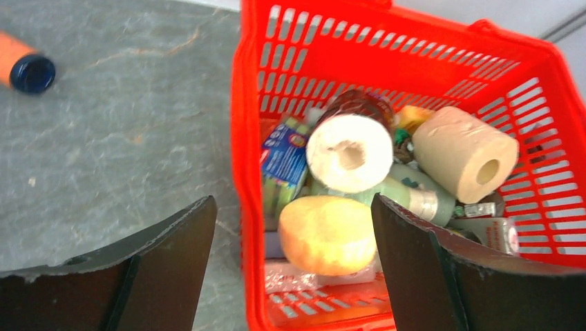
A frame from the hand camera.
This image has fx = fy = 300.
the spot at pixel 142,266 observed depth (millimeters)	77
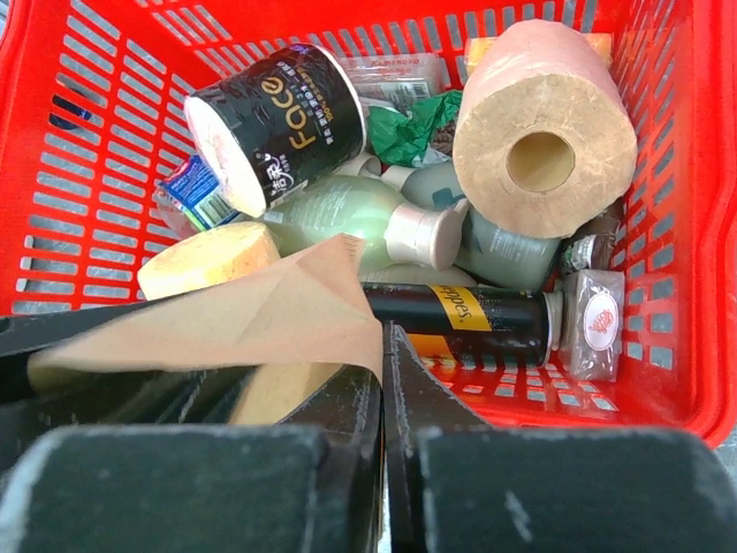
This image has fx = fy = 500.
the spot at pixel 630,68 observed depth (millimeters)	321
